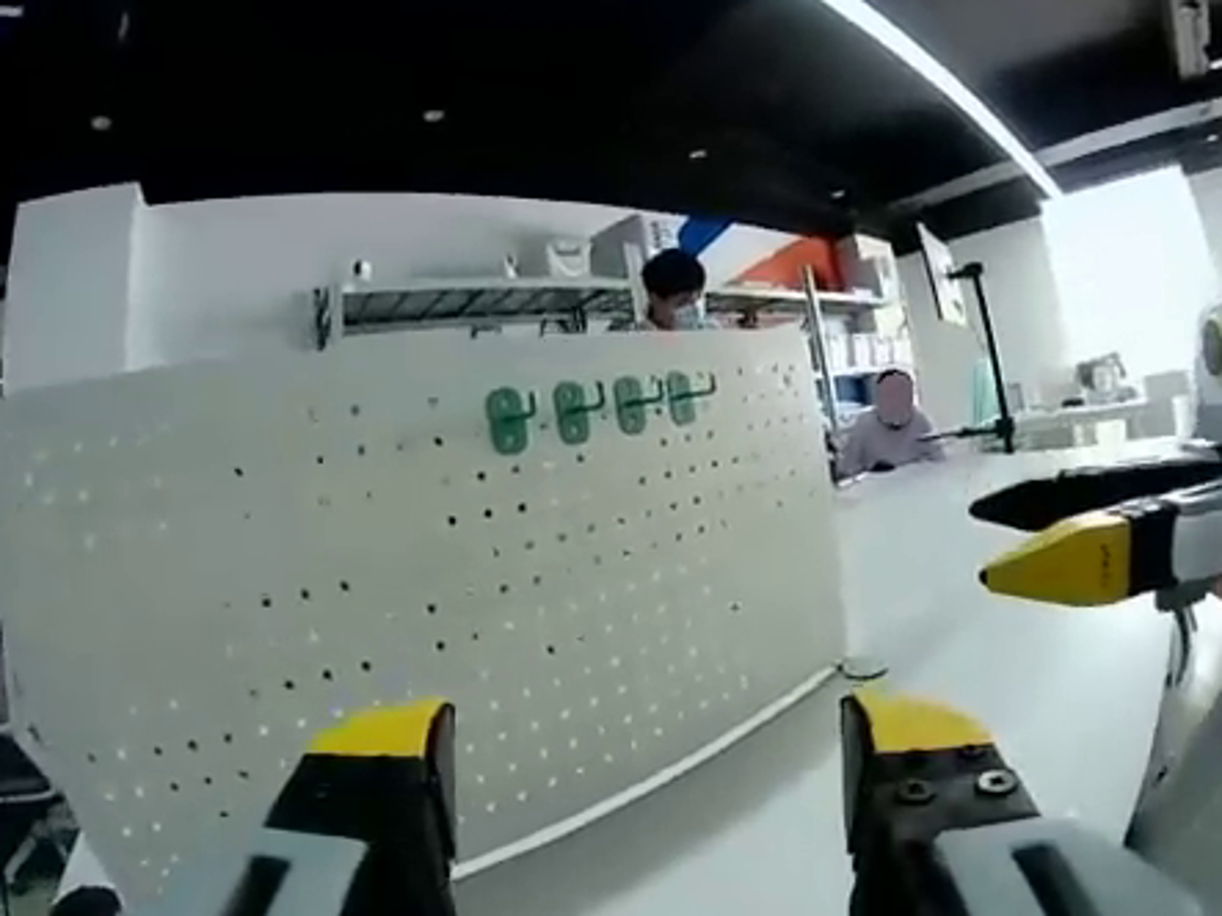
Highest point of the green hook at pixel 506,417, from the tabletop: 32.8 centimetres.
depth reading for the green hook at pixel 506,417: 38.0 centimetres.
